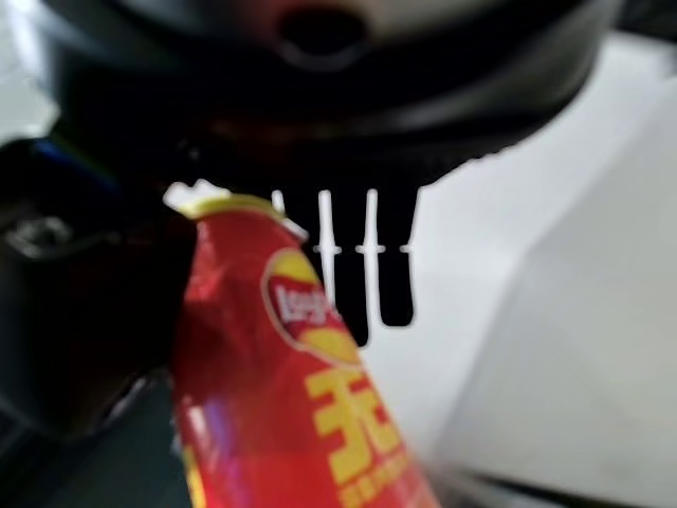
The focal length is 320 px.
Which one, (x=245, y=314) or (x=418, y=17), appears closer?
(x=418, y=17)

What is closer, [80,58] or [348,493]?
[80,58]

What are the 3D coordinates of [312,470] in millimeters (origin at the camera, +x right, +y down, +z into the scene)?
(-5, 40, 62)

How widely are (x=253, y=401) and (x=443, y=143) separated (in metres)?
0.067

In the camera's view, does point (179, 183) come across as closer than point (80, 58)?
No

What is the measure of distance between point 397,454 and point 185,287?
0.214 ft

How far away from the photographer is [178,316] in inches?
3.03

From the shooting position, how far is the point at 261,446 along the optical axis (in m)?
0.063

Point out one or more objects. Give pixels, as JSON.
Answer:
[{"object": "red can", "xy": [287, 370]}]

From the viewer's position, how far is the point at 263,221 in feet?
0.315

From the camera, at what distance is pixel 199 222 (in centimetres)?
9.2

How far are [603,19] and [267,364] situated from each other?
0.288 feet

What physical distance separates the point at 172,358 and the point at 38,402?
2.7cm

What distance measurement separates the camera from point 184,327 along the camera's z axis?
7.7 cm

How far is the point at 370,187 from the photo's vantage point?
0.086 metres

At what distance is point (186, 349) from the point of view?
74mm

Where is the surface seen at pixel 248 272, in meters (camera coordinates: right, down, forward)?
(-0.023, 0.002, 0.083)

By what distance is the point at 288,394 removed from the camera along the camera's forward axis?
0.070 metres
